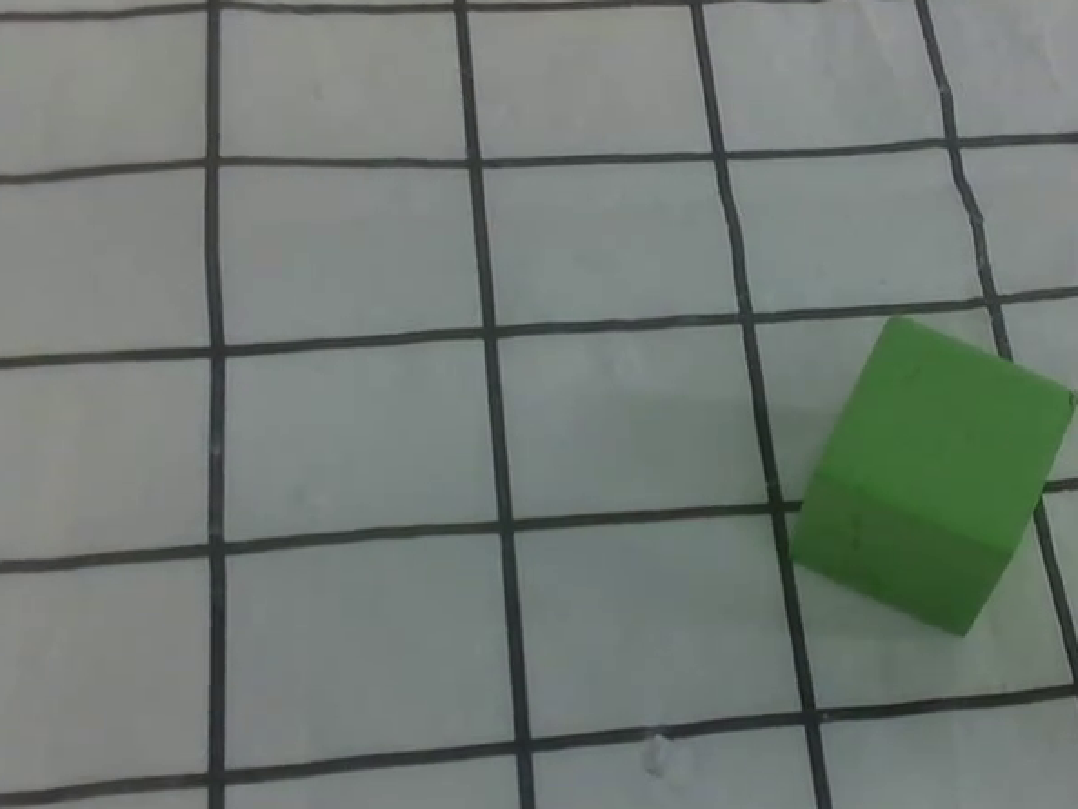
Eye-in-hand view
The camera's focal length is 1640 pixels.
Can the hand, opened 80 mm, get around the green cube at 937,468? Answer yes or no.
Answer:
yes
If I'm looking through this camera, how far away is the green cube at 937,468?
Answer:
roughly 26.1 cm
